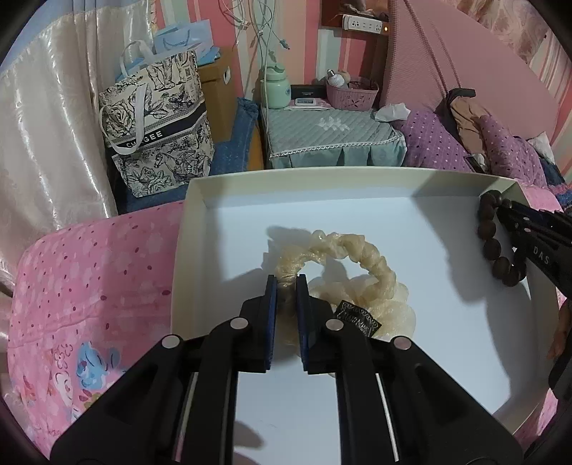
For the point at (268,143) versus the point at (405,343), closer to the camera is the point at (405,343).
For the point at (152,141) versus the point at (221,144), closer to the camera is the point at (152,141).
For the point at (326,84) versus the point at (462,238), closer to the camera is the point at (462,238).
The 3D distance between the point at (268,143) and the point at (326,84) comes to 35.5 cm.
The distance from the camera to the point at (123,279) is 12.2 cm.
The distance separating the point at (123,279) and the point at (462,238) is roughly 26.4 cm.
